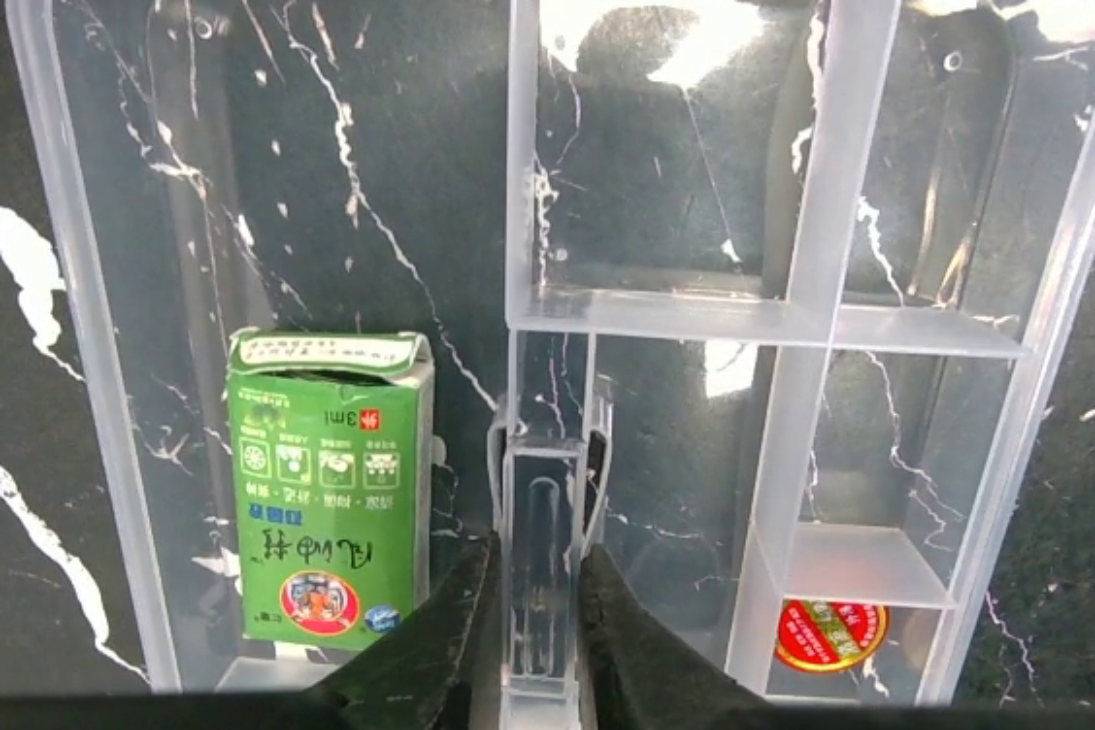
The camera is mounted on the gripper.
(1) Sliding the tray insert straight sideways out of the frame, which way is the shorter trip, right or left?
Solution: right
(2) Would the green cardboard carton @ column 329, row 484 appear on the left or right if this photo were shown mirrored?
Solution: right
